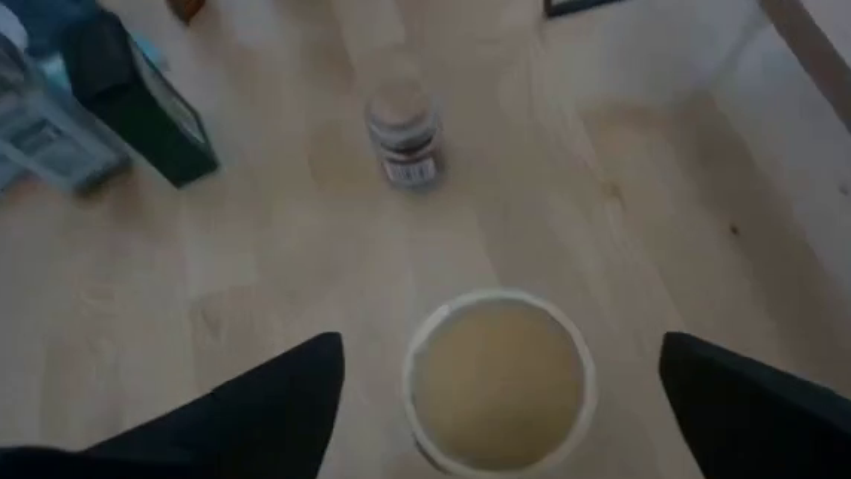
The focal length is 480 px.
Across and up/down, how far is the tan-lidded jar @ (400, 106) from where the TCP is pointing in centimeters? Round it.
4 cm to the left, 5 cm up

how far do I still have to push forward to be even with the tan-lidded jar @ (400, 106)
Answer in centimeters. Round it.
17 cm

